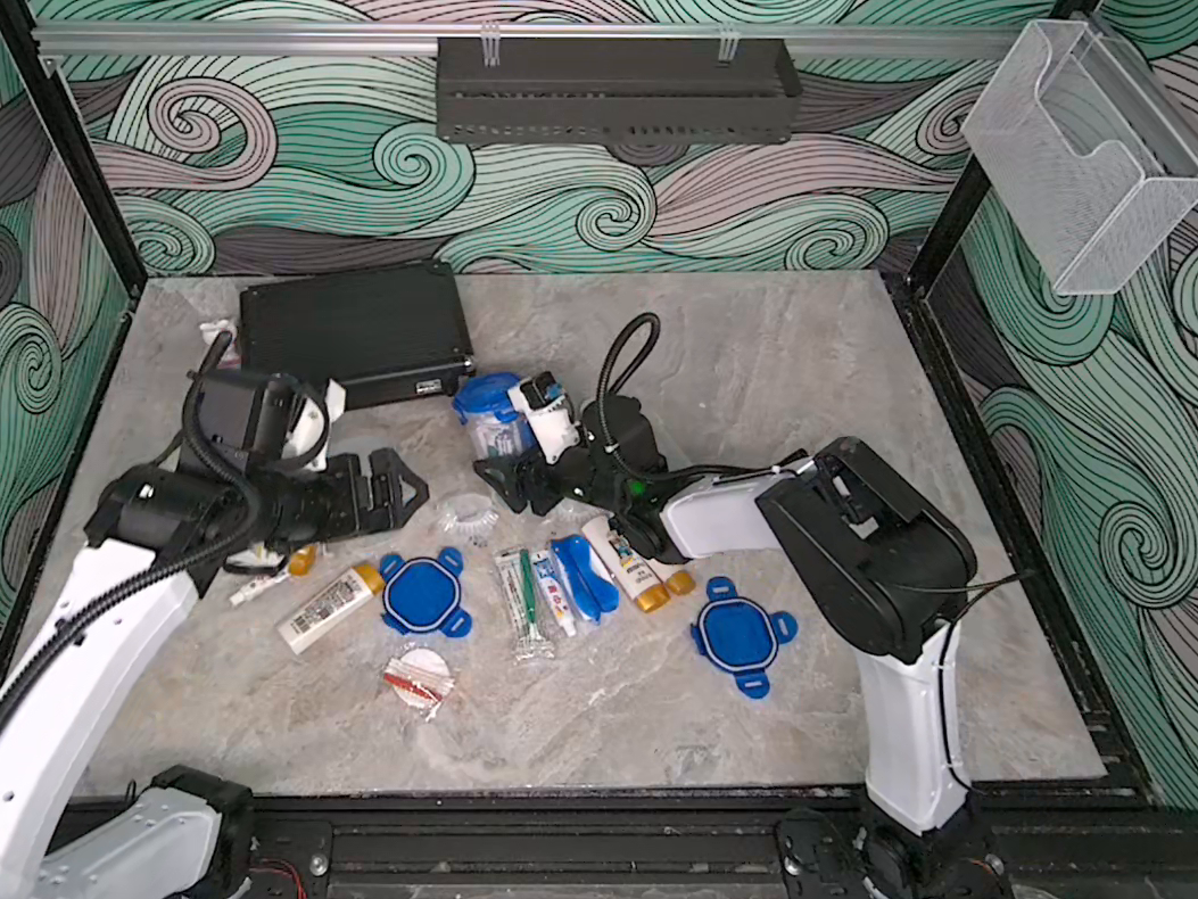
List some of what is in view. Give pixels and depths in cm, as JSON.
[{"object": "blue toothbrush packet", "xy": [591, 590], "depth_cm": 92.1}, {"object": "white tube orange cap", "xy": [365, 582], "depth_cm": 91.0}, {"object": "round red white packet", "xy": [420, 677], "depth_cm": 85.9}]
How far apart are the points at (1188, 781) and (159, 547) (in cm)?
97.6
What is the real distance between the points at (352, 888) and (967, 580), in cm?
58.3
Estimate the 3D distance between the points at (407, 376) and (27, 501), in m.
0.48
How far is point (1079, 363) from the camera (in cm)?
95.5
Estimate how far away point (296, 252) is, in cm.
124.7
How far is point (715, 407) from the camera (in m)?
1.09
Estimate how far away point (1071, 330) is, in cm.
97.0
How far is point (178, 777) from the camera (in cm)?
67.1
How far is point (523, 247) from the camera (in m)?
1.24
